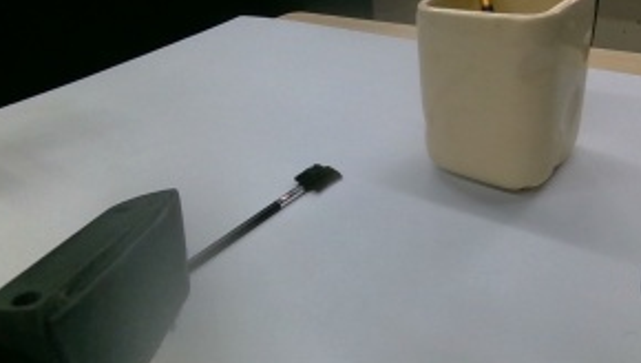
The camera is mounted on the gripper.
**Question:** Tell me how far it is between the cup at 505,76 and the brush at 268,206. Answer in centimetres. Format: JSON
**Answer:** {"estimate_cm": 16.7}

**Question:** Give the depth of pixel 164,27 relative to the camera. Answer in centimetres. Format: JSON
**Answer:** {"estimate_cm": 109.6}

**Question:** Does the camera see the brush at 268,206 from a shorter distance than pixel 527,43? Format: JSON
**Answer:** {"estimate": false}

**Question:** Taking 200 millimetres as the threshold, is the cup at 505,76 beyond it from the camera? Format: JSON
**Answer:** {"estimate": true}

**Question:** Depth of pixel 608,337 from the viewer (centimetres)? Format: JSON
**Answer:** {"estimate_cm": 19.5}

